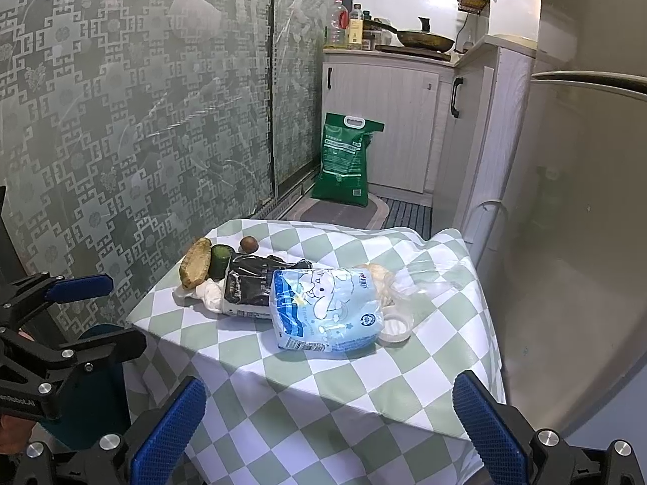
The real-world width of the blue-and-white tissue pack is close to 8 centimetres.
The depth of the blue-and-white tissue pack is 22 centimetres.
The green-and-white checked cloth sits 18 centimetres from the camera.
